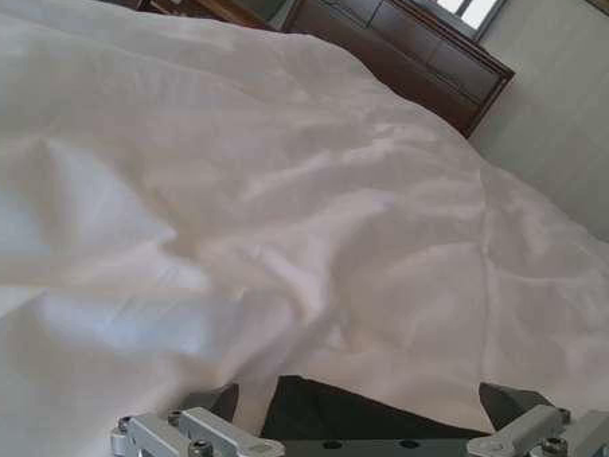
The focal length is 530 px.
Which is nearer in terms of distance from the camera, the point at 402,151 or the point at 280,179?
the point at 280,179

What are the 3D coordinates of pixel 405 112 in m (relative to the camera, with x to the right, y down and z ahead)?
(0.207, -0.236, 1.098)

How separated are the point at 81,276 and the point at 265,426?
0.326 ft

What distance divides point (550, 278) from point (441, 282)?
297 millimetres

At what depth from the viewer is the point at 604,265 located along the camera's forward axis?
938mm

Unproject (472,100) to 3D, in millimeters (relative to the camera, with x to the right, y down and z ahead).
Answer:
(856, -649, 2710)

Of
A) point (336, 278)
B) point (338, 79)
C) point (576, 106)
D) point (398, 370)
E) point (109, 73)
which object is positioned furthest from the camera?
point (576, 106)

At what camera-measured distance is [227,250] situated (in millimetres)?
295

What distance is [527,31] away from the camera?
297.5cm

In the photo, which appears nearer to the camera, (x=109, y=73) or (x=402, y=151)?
(x=109, y=73)

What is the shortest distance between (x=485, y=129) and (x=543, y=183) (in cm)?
48.0

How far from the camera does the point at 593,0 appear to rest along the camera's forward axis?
9.349 feet

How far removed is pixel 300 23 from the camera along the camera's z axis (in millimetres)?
2834

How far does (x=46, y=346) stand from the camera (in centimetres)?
17.4

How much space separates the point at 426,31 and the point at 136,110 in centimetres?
257.2

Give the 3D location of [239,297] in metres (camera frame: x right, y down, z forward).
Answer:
(-0.029, 0.032, 0.244)

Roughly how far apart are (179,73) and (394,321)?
0.960 ft

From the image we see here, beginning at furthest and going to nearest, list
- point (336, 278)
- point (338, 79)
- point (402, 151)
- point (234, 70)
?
point (338, 79)
point (402, 151)
point (234, 70)
point (336, 278)

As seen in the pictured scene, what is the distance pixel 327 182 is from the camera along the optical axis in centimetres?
48.7

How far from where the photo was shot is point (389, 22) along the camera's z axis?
107.07 inches

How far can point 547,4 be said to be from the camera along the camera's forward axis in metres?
2.916

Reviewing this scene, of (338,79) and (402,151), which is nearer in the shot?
(402,151)

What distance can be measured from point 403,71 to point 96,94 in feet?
8.497
